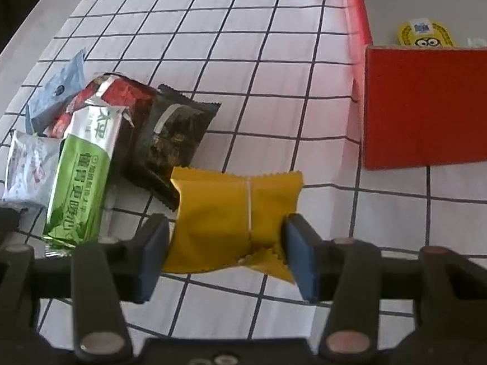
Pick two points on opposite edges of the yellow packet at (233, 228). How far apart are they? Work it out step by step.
Real span: about 2.9 cm
Edge pixels: (231, 266), (236, 175)
Span in the image = sqrt((236 - 231)^2 + (266 - 175)^2) = 91 px
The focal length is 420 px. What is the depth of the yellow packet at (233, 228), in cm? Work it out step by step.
Depth = focal length * real span / span in the image = 420 * 2.9 / 91 = 13.4 cm
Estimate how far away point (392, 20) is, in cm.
34.3
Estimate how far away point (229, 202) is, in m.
0.126
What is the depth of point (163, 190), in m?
0.273
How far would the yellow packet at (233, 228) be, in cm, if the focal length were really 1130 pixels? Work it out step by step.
Depth = focal length * real span / span in the image = 1130 * 2.9 / 91 = 36.0 cm
